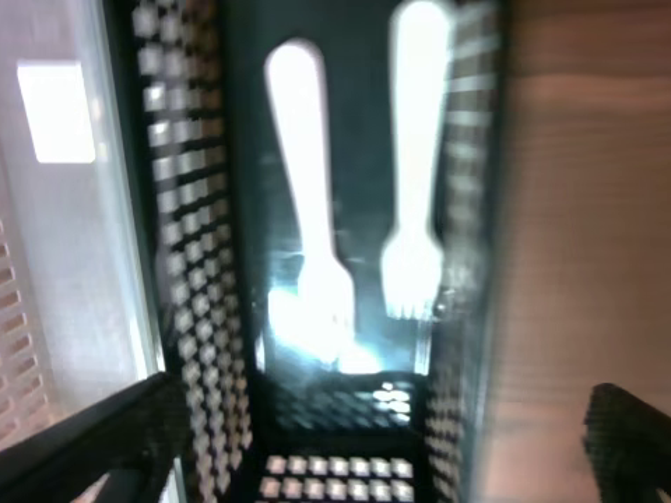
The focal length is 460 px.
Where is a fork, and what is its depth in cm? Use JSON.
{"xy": [295, 69], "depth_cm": 21.0}
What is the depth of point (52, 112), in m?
0.22
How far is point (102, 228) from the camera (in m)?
0.24
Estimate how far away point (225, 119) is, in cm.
21.2
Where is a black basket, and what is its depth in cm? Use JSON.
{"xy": [305, 438], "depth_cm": 27.5}
